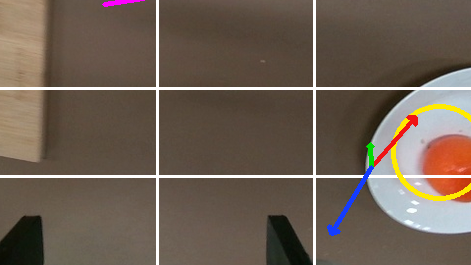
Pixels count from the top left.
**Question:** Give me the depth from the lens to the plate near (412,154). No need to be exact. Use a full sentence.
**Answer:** The distance from the camera to the plate near (412,154) is 466 mm.

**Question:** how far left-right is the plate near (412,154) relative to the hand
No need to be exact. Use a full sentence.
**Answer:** The left/right displacement of the plate near (412,154) relative to the tool tip is 297 mm right.

